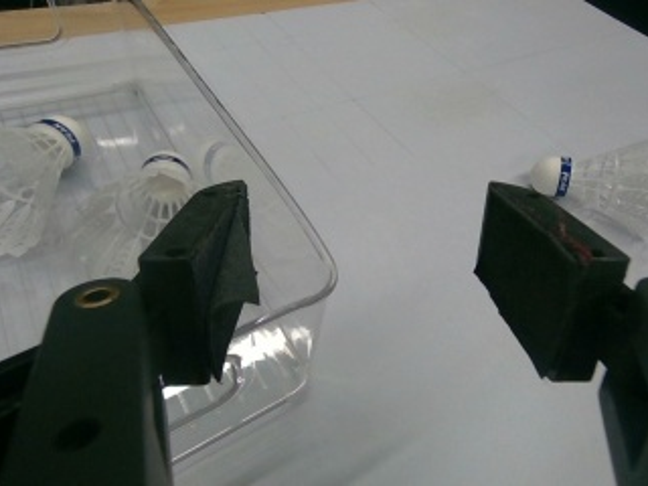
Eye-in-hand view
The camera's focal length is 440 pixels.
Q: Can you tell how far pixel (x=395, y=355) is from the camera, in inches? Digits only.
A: 7.9
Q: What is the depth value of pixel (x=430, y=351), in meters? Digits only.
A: 0.205
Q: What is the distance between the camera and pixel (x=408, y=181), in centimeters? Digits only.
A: 28.1
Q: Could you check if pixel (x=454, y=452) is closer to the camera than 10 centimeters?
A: Nope.
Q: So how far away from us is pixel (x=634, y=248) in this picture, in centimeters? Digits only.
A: 26.4
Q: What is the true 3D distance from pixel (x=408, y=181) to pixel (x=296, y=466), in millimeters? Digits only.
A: 181
